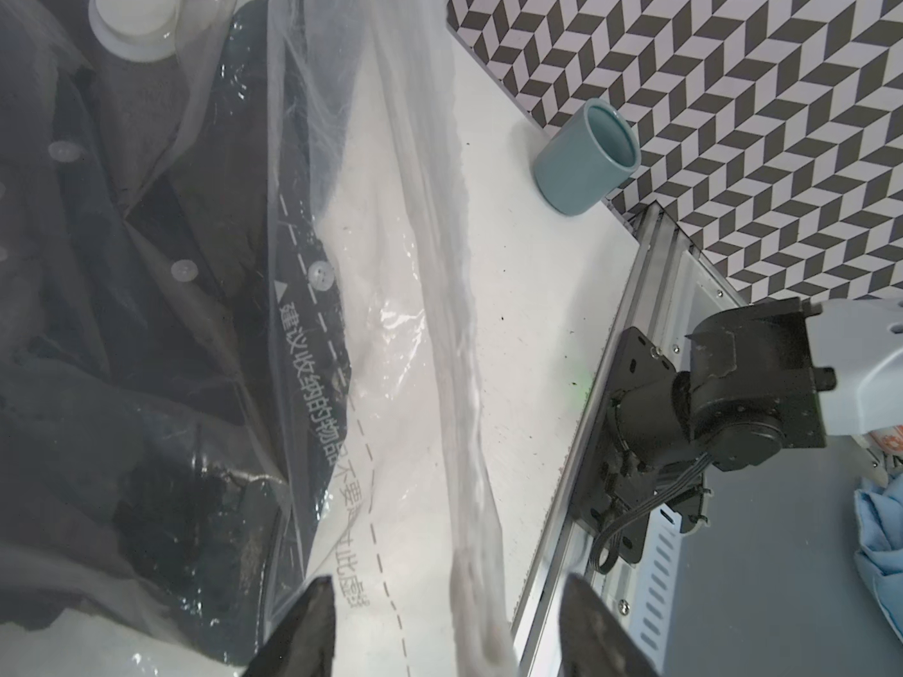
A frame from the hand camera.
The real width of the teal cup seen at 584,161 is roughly 7.3 cm.
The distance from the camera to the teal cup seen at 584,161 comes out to 39.5 cm.
